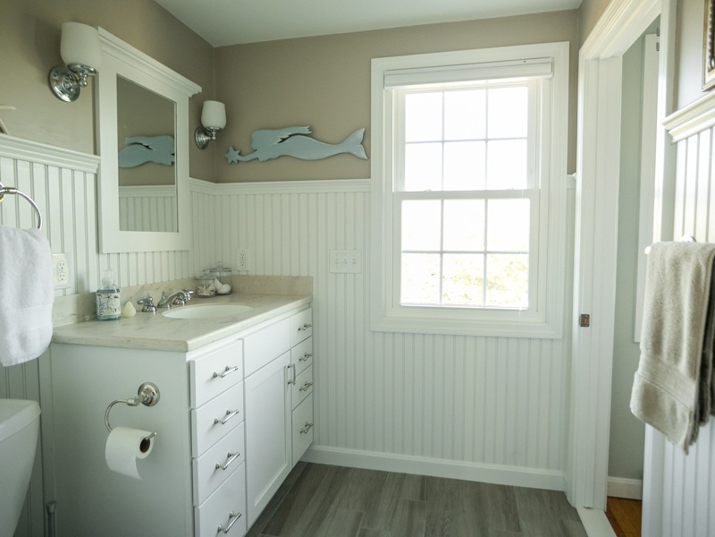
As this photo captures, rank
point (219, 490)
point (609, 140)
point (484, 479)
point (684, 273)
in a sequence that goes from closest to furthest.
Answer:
1. point (684, 273)
2. point (219, 490)
3. point (609, 140)
4. point (484, 479)

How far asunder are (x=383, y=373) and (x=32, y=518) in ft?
5.17

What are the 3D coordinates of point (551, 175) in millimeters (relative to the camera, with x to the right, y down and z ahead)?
(965, -459, 2132)

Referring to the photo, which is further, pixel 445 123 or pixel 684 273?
pixel 445 123

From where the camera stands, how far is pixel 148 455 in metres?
1.42

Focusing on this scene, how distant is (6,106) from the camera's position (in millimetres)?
1400

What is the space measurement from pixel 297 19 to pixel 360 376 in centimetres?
191

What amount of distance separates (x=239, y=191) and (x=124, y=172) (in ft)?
2.32

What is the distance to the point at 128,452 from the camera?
129 centimetres

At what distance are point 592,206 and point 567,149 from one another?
341 mm

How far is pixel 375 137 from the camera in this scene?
2.31 metres

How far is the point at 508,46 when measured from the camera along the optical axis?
214 cm

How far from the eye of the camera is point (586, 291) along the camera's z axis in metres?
1.96

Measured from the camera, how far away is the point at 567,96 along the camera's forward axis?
208 centimetres

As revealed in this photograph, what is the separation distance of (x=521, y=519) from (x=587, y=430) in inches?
20.1

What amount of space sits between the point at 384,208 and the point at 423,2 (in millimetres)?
989

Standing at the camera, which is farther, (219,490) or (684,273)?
(219,490)

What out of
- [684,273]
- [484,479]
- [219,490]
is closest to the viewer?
[684,273]

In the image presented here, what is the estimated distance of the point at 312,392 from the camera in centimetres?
246

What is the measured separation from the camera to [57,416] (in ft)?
4.95

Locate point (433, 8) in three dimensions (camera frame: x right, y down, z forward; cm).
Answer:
(37, -126, 208)

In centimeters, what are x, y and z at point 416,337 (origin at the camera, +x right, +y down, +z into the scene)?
(32, 37, 233)
